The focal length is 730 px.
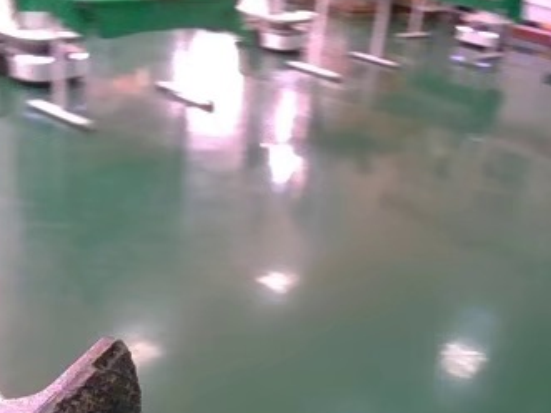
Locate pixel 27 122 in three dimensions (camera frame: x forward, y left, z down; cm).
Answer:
(340.9, 111.6, -37.0)

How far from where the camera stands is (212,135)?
347.9 centimetres

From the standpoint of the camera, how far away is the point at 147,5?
137.21 inches

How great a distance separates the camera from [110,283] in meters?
2.241

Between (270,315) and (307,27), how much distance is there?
11.722 ft

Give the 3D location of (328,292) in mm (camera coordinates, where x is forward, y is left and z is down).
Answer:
(2288, -171, 275)

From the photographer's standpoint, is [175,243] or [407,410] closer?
[407,410]

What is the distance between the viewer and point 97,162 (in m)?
3.060

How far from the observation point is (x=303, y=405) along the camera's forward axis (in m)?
1.798

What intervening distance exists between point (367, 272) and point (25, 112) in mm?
1951

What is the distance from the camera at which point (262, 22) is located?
5079mm

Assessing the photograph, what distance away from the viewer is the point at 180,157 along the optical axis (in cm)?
319.0

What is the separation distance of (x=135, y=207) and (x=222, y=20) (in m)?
1.424

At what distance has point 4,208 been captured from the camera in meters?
2.607

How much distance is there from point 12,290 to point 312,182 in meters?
1.341

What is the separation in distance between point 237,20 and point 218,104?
1.408 ft

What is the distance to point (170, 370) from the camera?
6.222ft

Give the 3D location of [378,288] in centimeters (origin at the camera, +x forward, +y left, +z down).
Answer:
(233.2, -33.7, 27.0)

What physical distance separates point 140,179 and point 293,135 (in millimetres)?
902
